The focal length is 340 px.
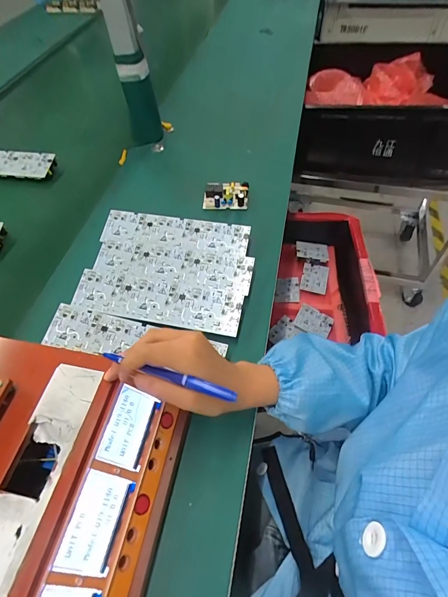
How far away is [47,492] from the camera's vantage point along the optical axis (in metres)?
0.280

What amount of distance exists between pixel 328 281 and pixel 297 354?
463mm

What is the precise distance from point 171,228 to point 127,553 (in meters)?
0.420

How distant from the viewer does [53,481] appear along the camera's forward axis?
0.933ft

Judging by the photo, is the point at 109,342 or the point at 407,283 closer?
the point at 109,342

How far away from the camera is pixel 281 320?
0.759m

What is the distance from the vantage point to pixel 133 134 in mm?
730

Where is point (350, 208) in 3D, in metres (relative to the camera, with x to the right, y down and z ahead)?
(0.587, -0.419, 1.570)

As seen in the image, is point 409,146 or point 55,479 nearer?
point 55,479

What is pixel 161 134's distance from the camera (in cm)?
72.1

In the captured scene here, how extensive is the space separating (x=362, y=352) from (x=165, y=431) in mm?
239

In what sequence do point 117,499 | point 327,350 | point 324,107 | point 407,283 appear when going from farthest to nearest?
point 407,283 > point 324,107 > point 327,350 > point 117,499

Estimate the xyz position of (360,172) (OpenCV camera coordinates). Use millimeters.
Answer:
(425, -393, 1057)

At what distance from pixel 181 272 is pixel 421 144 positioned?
0.814 meters

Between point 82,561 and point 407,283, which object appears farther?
point 407,283

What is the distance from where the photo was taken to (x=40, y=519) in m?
0.268

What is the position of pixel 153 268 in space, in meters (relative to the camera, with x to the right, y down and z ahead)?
(-0.105, -0.044, 0.504)

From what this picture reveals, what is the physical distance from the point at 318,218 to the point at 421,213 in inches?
36.45

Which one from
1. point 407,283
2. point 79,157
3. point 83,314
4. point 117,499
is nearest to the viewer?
point 117,499

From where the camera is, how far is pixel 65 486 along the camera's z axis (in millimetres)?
285

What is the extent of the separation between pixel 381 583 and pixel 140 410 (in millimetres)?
238

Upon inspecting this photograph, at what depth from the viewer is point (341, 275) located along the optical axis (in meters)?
0.911

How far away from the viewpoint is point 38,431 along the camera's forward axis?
1.048ft
